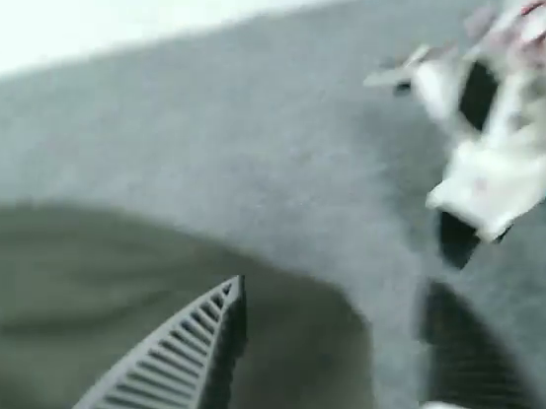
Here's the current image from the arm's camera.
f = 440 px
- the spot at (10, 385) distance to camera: 25.1 cm
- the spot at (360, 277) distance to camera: 31.3 cm
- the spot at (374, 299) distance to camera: 30.4 cm
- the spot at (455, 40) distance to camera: 48.8 cm
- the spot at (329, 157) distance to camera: 37.4 cm
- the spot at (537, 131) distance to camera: 20.1 cm
